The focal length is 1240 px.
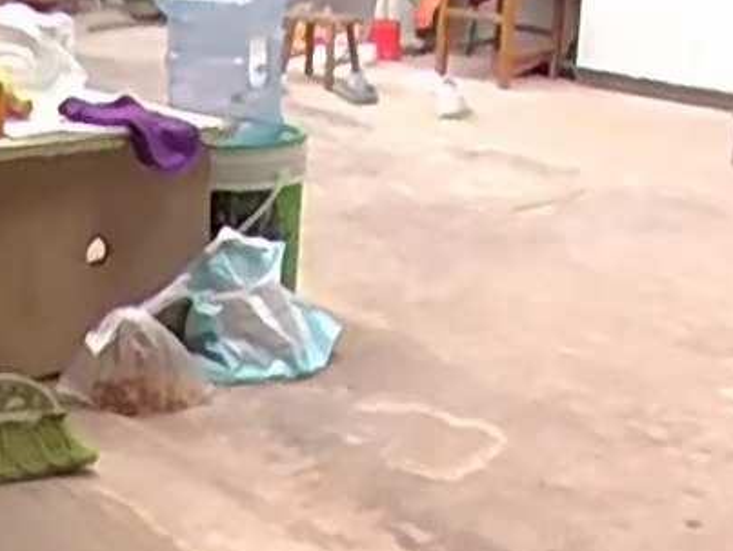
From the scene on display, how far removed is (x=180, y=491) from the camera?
1.750 meters

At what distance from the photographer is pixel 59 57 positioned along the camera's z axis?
224.2cm

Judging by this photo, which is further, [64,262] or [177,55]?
[177,55]

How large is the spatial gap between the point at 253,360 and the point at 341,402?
10.50 inches

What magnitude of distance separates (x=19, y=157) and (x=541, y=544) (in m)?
1.034

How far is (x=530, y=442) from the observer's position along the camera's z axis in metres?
1.937

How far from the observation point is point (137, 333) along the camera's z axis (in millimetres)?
2082

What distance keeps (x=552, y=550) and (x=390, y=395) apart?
56.8cm

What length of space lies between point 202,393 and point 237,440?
0.826 feet

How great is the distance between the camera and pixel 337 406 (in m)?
2.062

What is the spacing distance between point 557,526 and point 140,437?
671 mm

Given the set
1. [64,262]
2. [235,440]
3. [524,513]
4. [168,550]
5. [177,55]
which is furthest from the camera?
[177,55]

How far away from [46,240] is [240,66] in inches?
19.78

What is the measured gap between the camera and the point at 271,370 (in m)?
2.304

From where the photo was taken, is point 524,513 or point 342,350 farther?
point 342,350

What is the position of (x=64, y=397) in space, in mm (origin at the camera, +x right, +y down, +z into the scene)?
(-476, 192, 1959)

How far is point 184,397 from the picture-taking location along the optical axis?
2.174 meters

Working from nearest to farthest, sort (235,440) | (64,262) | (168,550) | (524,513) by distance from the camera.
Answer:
(168,550), (524,513), (235,440), (64,262)

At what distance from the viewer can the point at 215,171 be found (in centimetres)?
228.3

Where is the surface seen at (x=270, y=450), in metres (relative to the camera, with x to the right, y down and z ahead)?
(-0.153, 0.276, 1.968)

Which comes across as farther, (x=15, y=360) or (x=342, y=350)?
(x=342, y=350)

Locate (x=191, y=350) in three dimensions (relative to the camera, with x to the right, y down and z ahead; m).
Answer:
(-0.309, 0.132, 2.201)
